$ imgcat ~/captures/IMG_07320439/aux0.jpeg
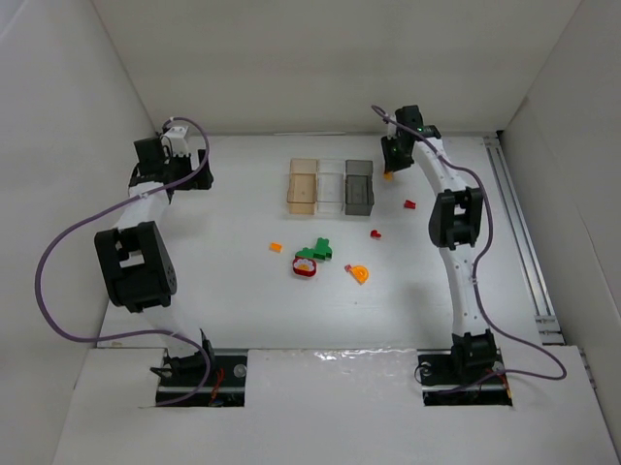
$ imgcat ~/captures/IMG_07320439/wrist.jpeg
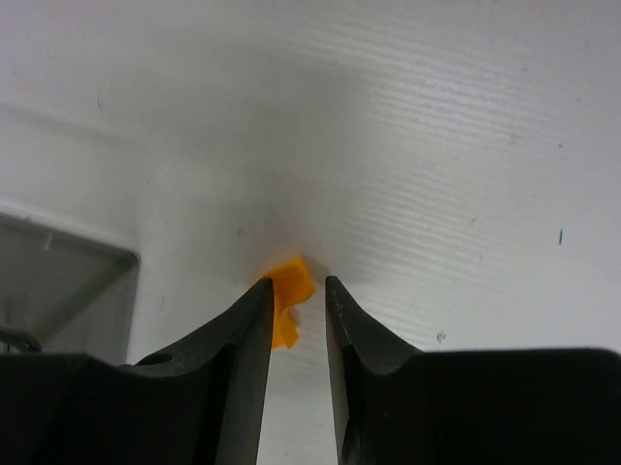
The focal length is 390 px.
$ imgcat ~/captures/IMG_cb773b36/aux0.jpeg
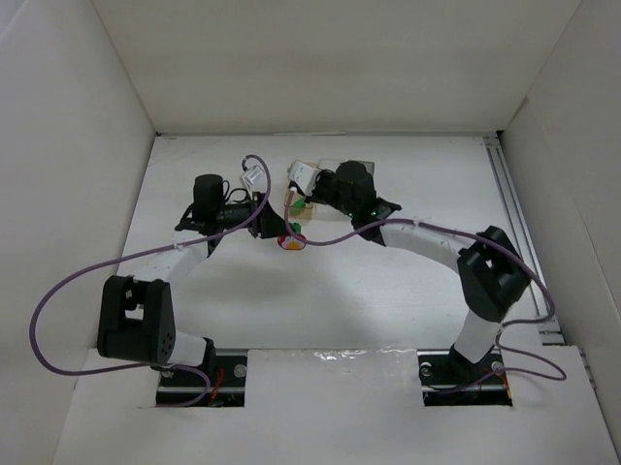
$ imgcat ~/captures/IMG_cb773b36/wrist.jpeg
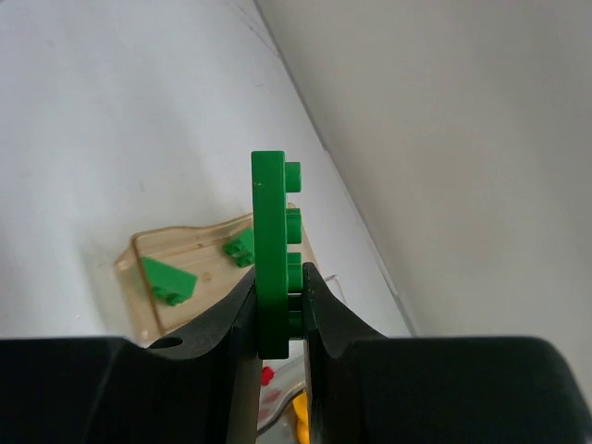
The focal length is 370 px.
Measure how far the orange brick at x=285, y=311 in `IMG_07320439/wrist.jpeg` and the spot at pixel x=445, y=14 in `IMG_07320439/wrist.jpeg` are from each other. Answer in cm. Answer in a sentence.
In the real scene, the orange brick at x=285, y=311 in `IMG_07320439/wrist.jpeg` and the spot at pixel x=445, y=14 in `IMG_07320439/wrist.jpeg` are separated by 12.3 cm, point to point.
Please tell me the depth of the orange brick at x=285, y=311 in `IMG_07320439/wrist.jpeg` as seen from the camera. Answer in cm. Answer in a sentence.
The orange brick at x=285, y=311 in `IMG_07320439/wrist.jpeg` is at a depth of 16.0 cm.
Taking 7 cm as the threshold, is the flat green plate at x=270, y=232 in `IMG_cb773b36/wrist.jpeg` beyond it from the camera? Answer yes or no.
Yes
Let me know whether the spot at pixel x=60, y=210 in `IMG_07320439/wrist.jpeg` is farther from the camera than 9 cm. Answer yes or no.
Yes
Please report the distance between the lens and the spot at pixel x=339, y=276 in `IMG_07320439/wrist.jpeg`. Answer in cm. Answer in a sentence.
The spot at pixel x=339, y=276 in `IMG_07320439/wrist.jpeg` lies at roughly 15.6 cm from the camera.
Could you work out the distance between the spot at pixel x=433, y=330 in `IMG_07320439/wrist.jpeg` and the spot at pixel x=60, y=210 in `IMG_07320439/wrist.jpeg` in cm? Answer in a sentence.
Measured in 3D, the distance from the spot at pixel x=433, y=330 in `IMG_07320439/wrist.jpeg` to the spot at pixel x=60, y=210 in `IMG_07320439/wrist.jpeg` is 16.1 cm.
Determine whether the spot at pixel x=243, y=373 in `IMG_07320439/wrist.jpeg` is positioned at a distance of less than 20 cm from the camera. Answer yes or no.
Yes
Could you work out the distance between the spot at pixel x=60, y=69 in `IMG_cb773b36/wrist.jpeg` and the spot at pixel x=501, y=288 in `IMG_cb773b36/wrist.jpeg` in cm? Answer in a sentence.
In the real scene, the spot at pixel x=60, y=69 in `IMG_cb773b36/wrist.jpeg` and the spot at pixel x=501, y=288 in `IMG_cb773b36/wrist.jpeg` are separated by 51.5 cm, point to point.
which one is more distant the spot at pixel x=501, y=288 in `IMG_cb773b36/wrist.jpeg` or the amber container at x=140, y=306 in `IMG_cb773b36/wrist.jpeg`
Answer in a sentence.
Comparing the spot at pixel x=501, y=288 in `IMG_cb773b36/wrist.jpeg` with the amber container at x=140, y=306 in `IMG_cb773b36/wrist.jpeg`, the object at greater depth is the spot at pixel x=501, y=288 in `IMG_cb773b36/wrist.jpeg`.
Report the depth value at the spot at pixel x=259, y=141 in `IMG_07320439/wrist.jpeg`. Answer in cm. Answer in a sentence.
Judging by eye, the spot at pixel x=259, y=141 in `IMG_07320439/wrist.jpeg` is 14.1 cm from the camera.
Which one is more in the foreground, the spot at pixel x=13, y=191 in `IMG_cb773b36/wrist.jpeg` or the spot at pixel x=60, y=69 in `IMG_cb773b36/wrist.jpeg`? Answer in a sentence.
Weighing the spot at pixel x=13, y=191 in `IMG_cb773b36/wrist.jpeg` against the spot at pixel x=60, y=69 in `IMG_cb773b36/wrist.jpeg` for camera distance, the nearer is the spot at pixel x=13, y=191 in `IMG_cb773b36/wrist.jpeg`.
